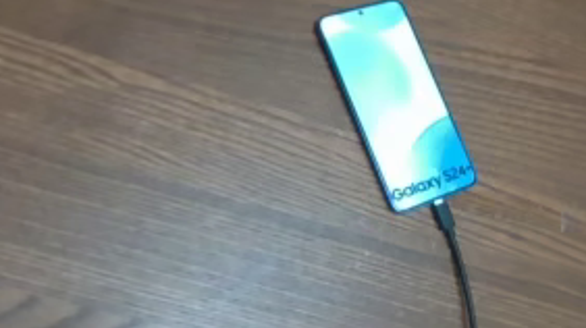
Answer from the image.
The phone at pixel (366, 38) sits 50.5 cm from the camera.
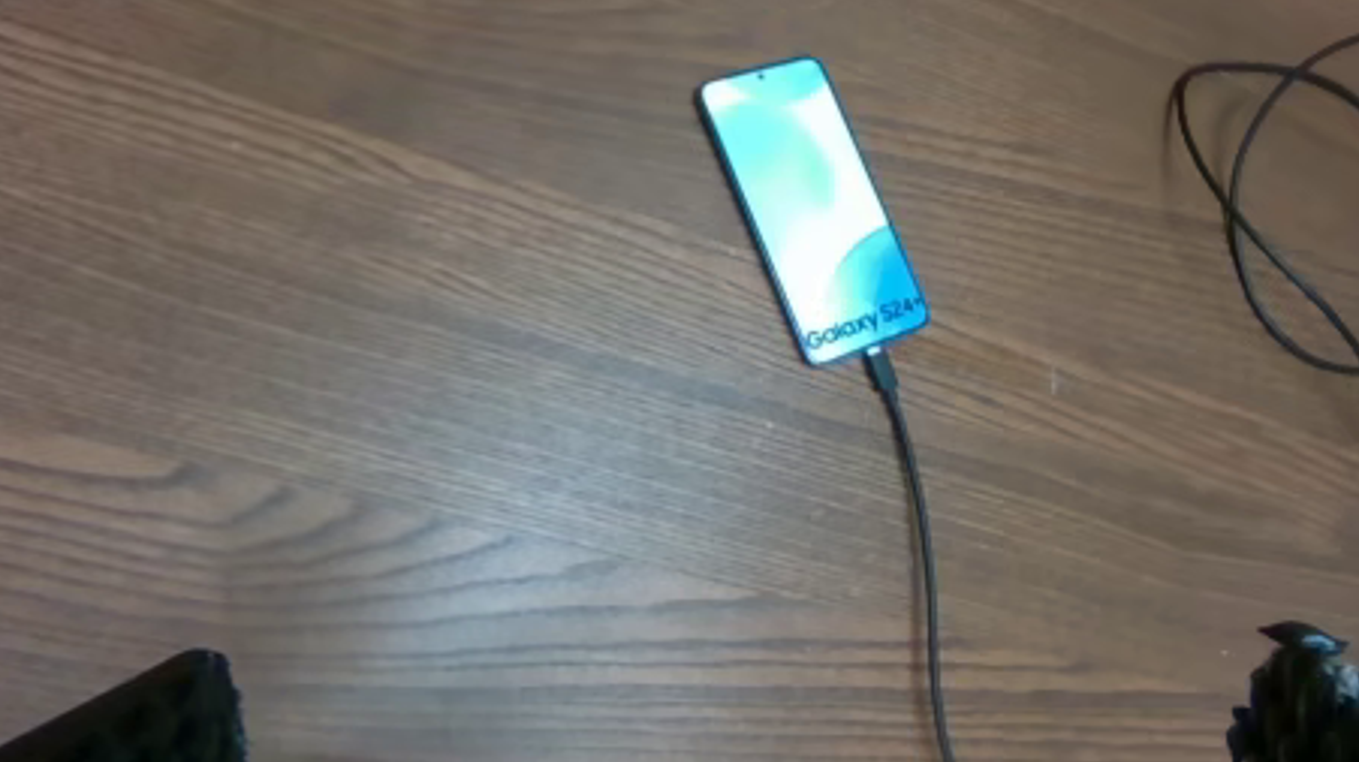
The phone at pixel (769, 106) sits 50.6 cm from the camera.
